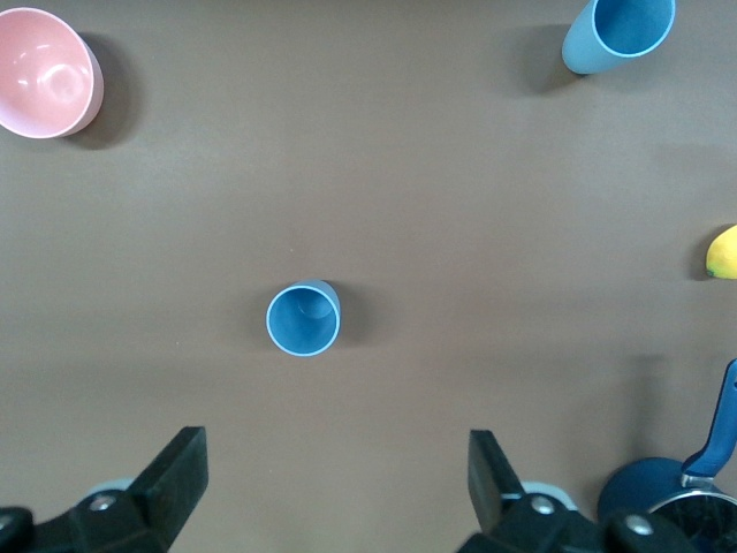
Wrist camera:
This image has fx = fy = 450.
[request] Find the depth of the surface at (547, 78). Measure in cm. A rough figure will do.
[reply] 53 cm.
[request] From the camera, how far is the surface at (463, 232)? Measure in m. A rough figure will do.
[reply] 0.57 m.
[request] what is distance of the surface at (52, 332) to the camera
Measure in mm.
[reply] 597 mm.
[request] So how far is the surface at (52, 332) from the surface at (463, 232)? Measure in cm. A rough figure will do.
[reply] 56 cm.
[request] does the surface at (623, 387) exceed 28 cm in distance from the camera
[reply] Yes.
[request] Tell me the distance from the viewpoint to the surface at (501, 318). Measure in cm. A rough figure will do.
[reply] 58 cm.
